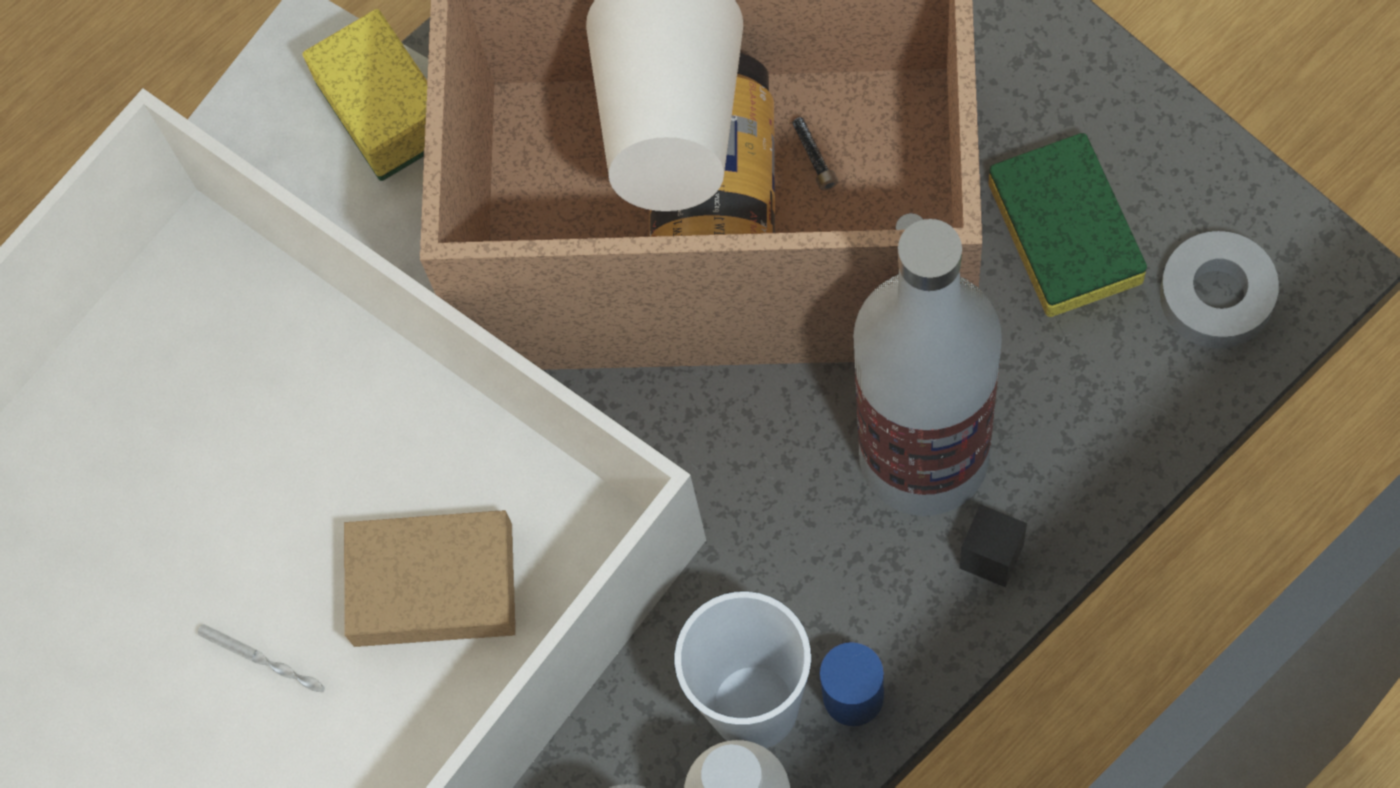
how far away is the cylinder at pixel <852, 684> from the camera in this shot
=> Roughly 5 ft.
Range to the sponge at pixel <1067, 224>?
=> Roughly 5 ft.
What depth would a depth sensor at the camera report for the cup at pixel <665, 95>?
=> Roughly 5 ft.
Pixel <183, 40> is how far from the camera?
=> Roughly 9 ft.
